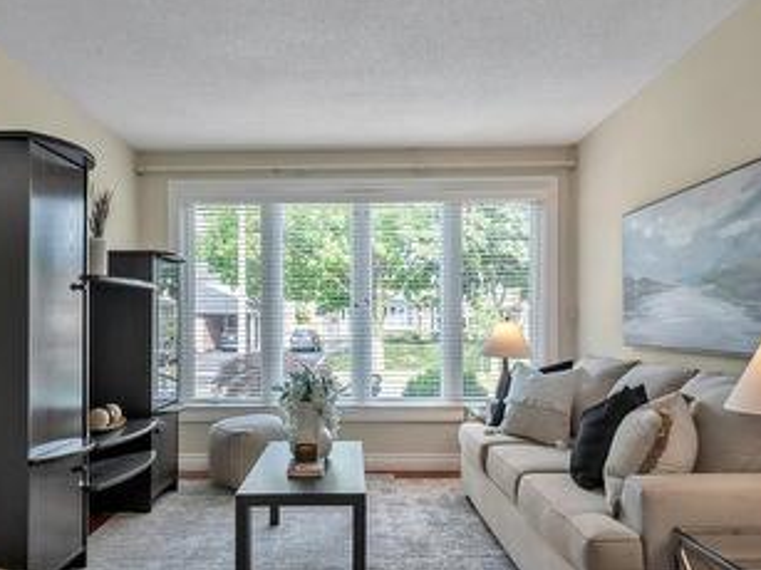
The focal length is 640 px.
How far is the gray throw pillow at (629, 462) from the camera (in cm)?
231.9
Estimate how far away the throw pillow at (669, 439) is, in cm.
227.7
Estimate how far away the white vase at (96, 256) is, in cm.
397.4
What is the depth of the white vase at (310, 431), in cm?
317.8
